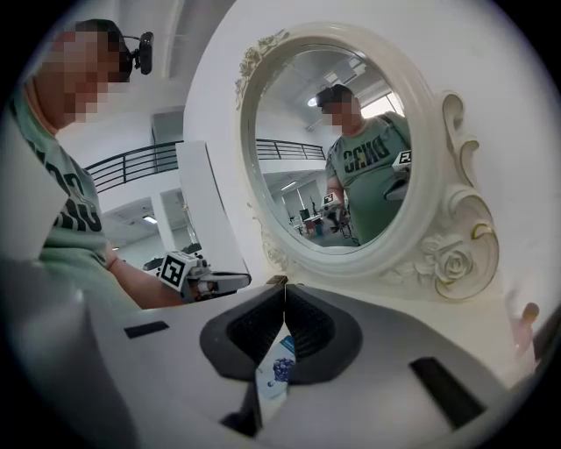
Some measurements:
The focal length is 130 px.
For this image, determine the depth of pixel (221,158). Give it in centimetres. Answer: 74.7 centimetres
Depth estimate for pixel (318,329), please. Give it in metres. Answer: 0.066 metres
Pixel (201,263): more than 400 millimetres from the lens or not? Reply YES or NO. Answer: NO
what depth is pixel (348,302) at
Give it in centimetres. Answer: 7.1 centimetres
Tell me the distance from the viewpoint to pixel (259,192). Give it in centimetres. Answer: 47.9 centimetres
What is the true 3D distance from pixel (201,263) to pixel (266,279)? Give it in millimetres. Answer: 315 millimetres
